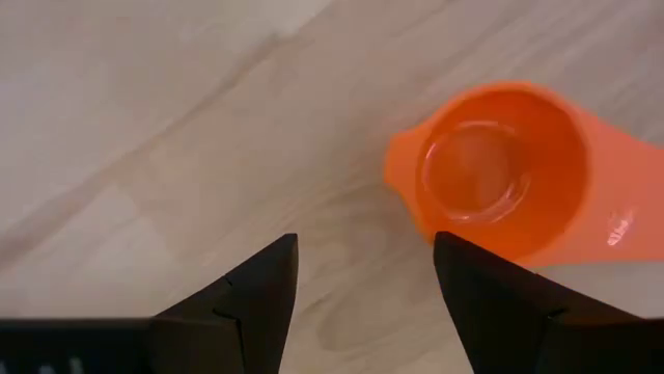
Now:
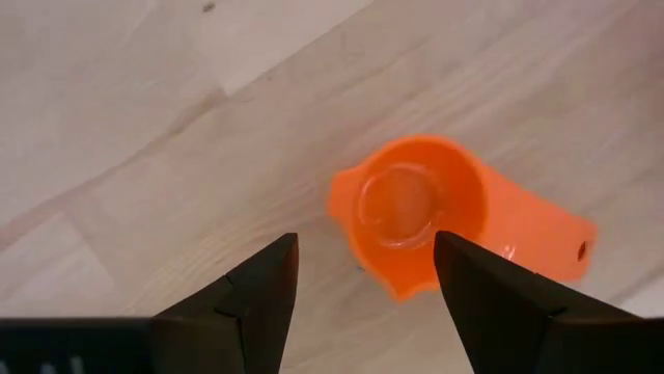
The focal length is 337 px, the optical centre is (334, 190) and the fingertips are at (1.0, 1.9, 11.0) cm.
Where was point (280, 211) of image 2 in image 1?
[344, 174]
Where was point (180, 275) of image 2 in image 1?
[242, 248]
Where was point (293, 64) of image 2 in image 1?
out of view
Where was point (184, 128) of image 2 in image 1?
[237, 80]
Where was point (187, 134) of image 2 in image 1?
[239, 89]
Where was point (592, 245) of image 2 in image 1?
out of view
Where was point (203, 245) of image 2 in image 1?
[263, 215]
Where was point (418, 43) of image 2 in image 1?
out of view
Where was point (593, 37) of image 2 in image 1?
out of view
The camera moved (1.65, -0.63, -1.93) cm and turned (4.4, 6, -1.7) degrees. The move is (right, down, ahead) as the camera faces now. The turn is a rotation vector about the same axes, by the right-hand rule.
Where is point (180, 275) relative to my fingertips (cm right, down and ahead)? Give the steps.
In image 1: (242, 248)
Lens distortion: small
Without the rotation = (242, 248) rotated by (-4.4, -6, 1.7) degrees = (199, 274)
Shift in x = 199 - 180 = 19 px
Pixels from centre = 199 - 334 = -135 px
Depth = (focal length * move right - pixels from centre * move ahead) / shift = (337 * 1.65 - (-135) * (-1.93)) / 19 = (556.05 - 260.55) / 19 = 295.5 / 19 = 15.6 cm
Right of the camera = (x - centre x) * depth / focal length = (180 - 334) * 15.6 / 337 = -7.1 cm
Down from the camera = (y - centre y) * depth / focal length = (275 - 190) * 15.6 / 337 = 3.9 cm
From the fingertips = (right, down, depth) - fingertips = (-7.1, 3.9, 15.6) - (1.0, 1.9, 11.0) = (-8.1, 2.0, 4.6) cm
Between the fingers? no
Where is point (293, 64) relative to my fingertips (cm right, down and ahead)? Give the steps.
In image 1: out of view, so can't triangulate
Depth by eye ~ 15.1 cm
Right of the camera = (x - centre x) * depth / focal length = (293 - 334) * 15.1 / 337 = -1.8 cm
Down from the camera = (y - centre y) * depth / focal length = (64 - 190) * 15.1 / 337 = -5.6 cm
From the fingertips = (right, down, depth) - fingertips = (-1.8, -5.6, 15.1) - (1.0, 1.9, 11.0) = (-2.8, -7.5, 4.1) cm
Between the fingers? no
